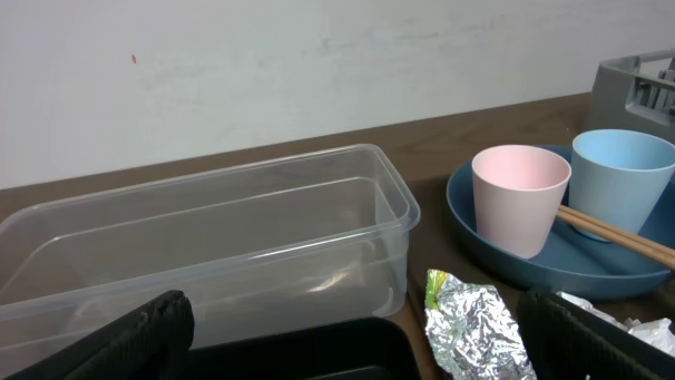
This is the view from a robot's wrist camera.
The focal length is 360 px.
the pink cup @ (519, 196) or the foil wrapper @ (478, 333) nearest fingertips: The foil wrapper.
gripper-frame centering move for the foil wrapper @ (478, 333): Right by 3.3 inches, down by 4.9 inches.
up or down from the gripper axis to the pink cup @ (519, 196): Down.
